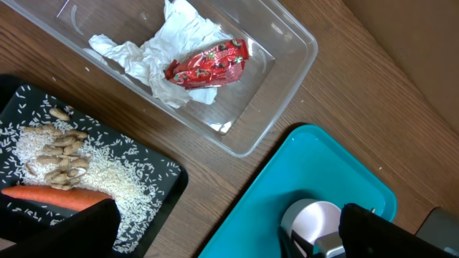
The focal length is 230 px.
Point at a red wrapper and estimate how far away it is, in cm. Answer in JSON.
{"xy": [212, 69], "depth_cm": 30.9}
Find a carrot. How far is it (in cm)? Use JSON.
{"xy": [75, 199], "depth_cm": 32.1}
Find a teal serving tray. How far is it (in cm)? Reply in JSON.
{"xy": [313, 170], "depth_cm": 43.1}
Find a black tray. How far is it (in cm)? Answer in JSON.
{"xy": [31, 96], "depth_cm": 30.8}
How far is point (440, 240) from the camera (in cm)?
47.8
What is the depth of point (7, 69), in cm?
30.3
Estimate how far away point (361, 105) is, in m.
0.445
